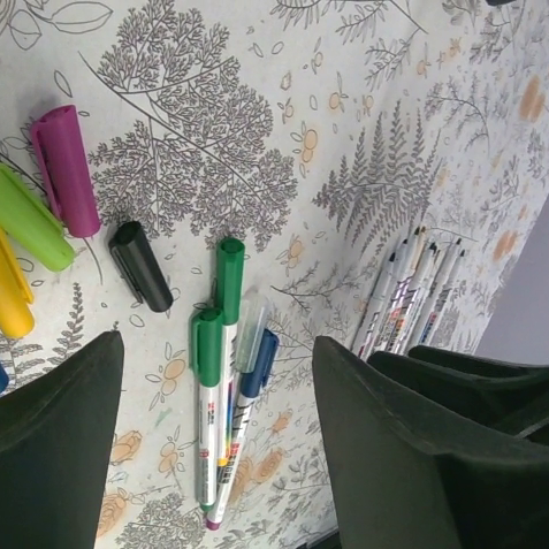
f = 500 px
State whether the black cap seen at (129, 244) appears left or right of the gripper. Left.
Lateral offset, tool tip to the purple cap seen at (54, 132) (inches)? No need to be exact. Left: 2 inches.
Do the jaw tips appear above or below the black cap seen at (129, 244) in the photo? Below.
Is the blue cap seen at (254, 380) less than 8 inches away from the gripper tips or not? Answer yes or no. Yes.
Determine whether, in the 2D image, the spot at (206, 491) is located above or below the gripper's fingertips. Below.
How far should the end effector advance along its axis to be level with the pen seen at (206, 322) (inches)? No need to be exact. 2 inches.
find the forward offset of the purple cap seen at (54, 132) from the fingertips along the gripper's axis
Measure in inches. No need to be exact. 2 inches.
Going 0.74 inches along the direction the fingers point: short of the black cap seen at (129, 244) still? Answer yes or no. Yes.
